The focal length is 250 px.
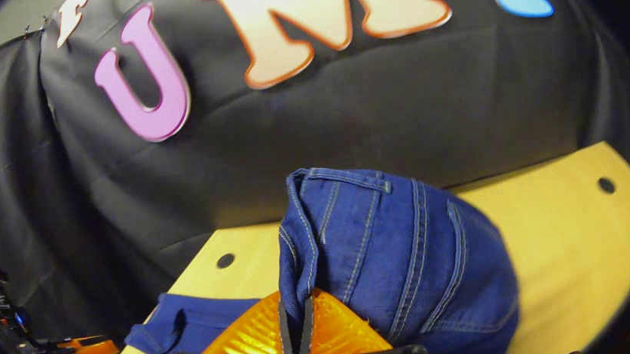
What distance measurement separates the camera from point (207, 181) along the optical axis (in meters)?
0.51

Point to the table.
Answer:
[570,238]

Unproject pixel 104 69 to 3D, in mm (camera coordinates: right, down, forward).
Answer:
(-515, -314, 378)

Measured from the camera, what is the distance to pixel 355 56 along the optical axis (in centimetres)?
32.1

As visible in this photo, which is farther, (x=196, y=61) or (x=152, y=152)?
(x=152, y=152)

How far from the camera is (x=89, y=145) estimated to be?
519 mm

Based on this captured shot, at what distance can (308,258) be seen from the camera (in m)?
0.13

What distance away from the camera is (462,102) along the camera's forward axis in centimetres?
31.8

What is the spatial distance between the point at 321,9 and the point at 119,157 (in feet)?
2.11

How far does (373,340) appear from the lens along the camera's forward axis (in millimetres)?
76

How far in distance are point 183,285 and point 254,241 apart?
216mm

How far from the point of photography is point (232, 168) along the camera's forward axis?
47.9 centimetres

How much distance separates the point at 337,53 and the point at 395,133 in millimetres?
168

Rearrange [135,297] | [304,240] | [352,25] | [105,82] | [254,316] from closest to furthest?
[254,316], [304,240], [352,25], [105,82], [135,297]

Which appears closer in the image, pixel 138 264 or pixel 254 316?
pixel 254 316

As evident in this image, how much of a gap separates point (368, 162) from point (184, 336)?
1.600ft

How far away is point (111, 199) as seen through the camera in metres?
0.63

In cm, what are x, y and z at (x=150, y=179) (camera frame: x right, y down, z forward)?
(-43.7, 0.4, 54.7)
